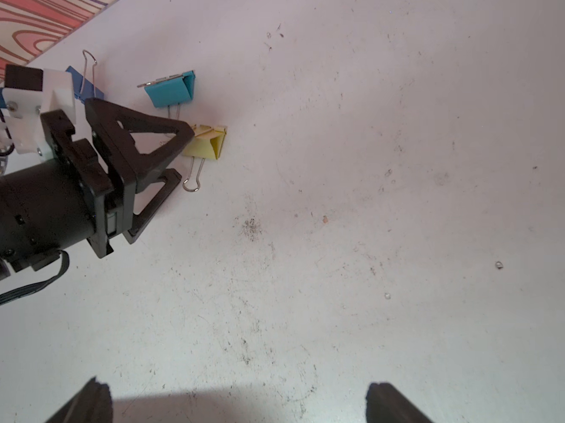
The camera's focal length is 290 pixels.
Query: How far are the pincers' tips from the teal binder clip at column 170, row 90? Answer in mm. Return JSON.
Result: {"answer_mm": 315}
